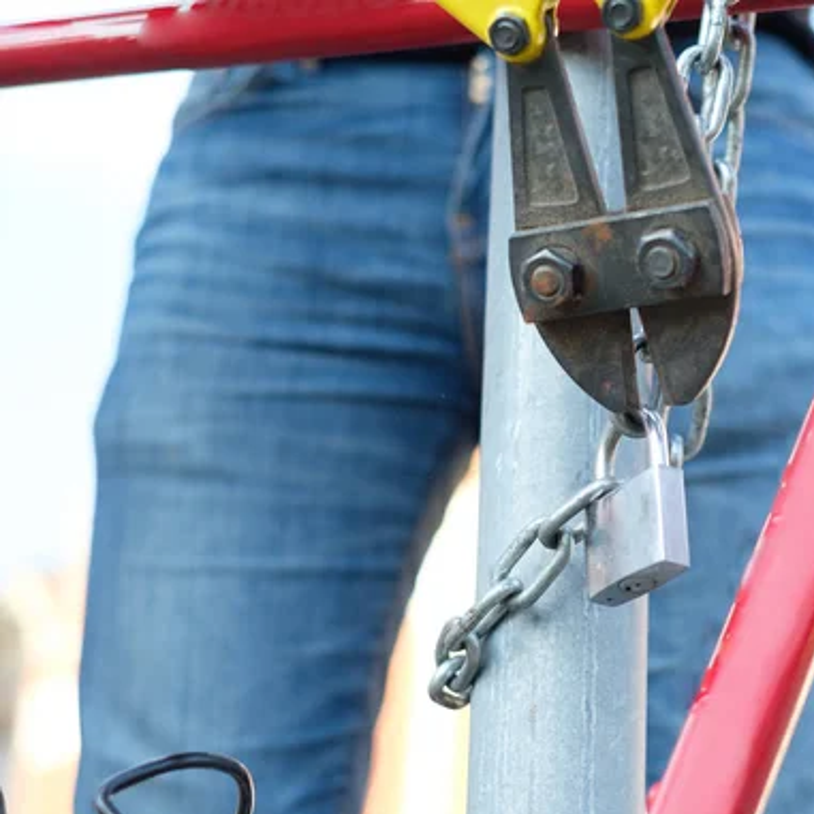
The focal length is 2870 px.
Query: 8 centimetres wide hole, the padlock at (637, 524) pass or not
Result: yes
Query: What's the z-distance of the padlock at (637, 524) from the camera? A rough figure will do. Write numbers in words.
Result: one hundred one centimetres
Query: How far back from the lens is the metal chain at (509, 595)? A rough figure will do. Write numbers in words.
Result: one hundred five centimetres
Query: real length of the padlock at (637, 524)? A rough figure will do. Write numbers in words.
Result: seven centimetres
